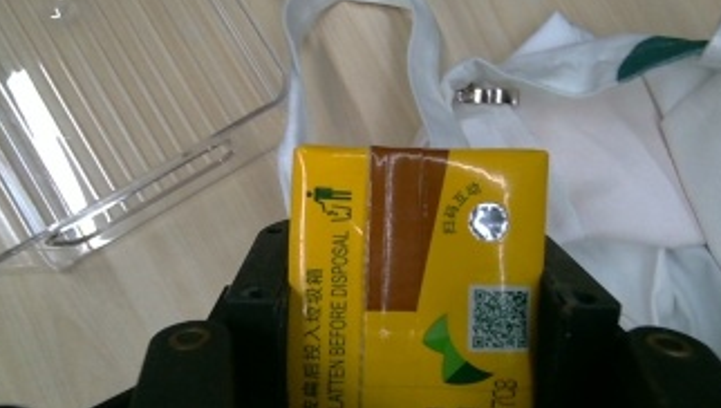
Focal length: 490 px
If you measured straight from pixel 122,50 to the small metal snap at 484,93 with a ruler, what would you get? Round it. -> About 0.20 m, straight-line.
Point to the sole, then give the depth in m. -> I can't spot any sole.
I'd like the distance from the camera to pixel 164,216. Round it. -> Around 0.26 m.
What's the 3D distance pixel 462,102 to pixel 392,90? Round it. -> It comes to 0.04 m.
